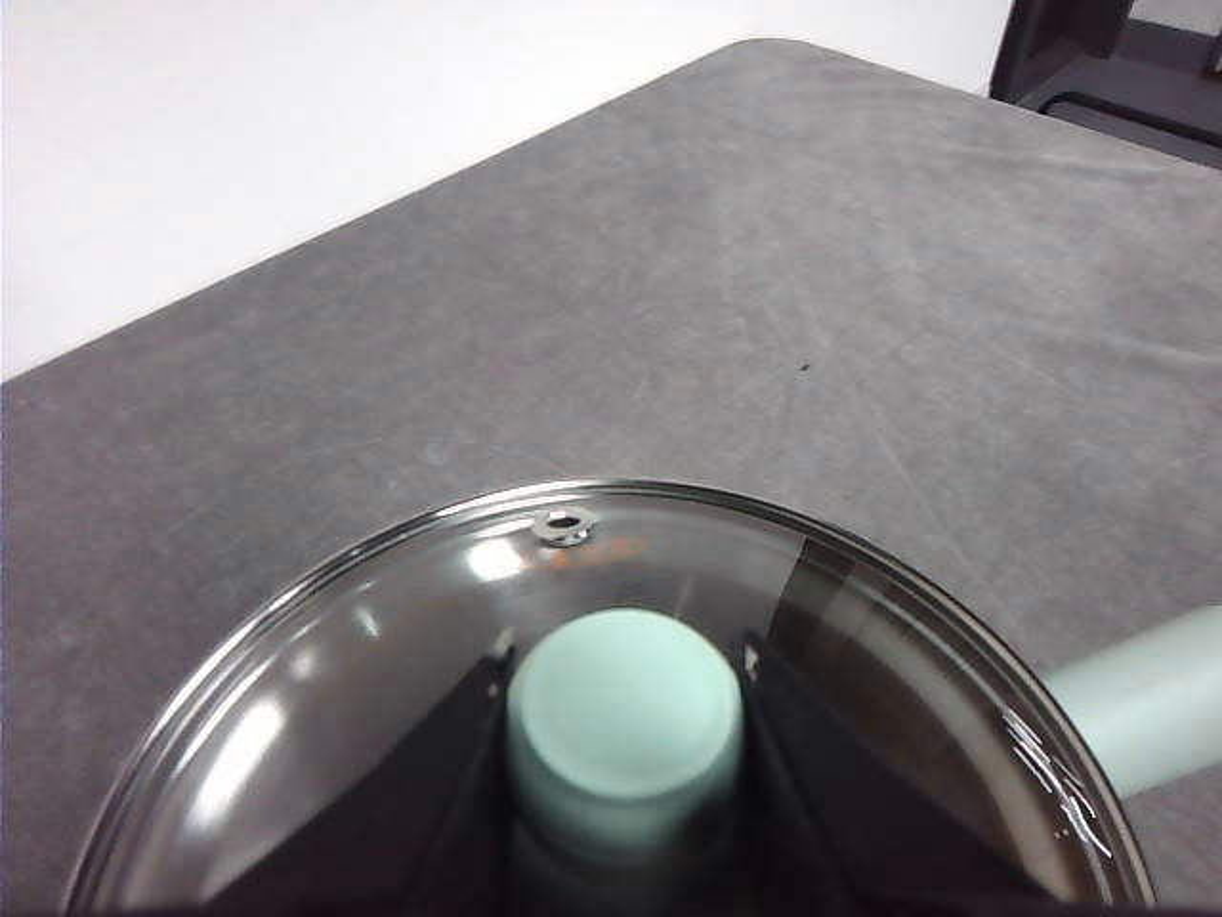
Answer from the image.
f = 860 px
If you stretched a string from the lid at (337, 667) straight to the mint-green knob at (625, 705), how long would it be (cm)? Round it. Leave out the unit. 8
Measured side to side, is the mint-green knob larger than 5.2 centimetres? No
